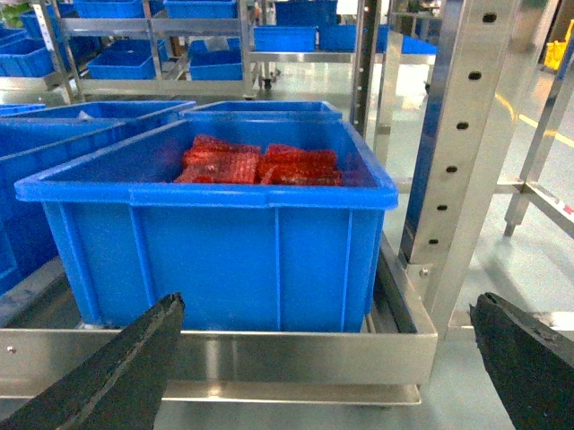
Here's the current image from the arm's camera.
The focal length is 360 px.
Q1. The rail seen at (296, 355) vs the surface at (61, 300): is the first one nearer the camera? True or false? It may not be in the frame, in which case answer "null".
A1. True.

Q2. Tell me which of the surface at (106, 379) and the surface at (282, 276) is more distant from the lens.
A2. The surface at (282, 276).

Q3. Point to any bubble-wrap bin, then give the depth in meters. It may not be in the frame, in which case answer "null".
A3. null

